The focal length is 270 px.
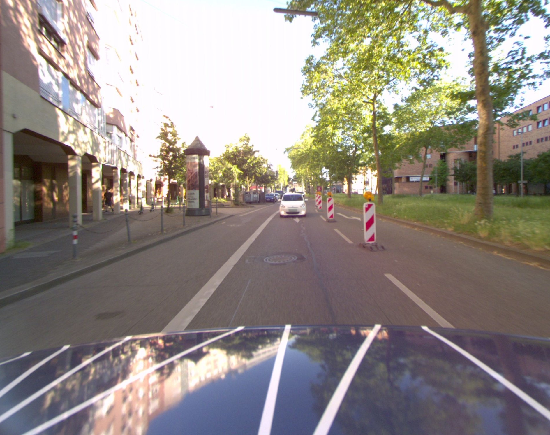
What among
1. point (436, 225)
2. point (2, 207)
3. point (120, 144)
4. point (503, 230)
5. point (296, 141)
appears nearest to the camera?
point (503, 230)

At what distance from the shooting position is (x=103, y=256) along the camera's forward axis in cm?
739

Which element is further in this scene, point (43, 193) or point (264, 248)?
point (43, 193)

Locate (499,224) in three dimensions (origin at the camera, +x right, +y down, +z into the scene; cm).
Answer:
(689, 21, 779)

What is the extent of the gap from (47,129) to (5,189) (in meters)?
3.08

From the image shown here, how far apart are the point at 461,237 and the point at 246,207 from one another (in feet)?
74.1

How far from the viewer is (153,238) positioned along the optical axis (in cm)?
1009

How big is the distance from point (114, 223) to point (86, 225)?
46.2 inches

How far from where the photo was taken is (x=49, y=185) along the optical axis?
14956 millimetres

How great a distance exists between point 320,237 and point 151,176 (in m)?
33.2

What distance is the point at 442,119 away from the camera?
32066 millimetres

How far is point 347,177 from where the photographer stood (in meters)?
30.3

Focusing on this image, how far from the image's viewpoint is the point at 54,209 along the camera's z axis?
1555cm

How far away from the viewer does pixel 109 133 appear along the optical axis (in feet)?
60.0

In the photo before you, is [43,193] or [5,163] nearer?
[5,163]

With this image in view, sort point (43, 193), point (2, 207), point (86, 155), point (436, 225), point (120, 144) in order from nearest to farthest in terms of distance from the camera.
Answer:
point (2, 207) < point (436, 225) < point (86, 155) < point (43, 193) < point (120, 144)

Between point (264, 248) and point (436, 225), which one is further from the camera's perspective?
point (436, 225)

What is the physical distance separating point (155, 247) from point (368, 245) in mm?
6486

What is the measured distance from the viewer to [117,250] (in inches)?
320

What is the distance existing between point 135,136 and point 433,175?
232 feet

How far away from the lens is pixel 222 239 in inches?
402

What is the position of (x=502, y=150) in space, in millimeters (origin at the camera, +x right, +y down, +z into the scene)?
(61503, -18110, 66967)

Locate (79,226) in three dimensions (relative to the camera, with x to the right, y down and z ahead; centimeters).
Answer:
(-856, 34, 1227)
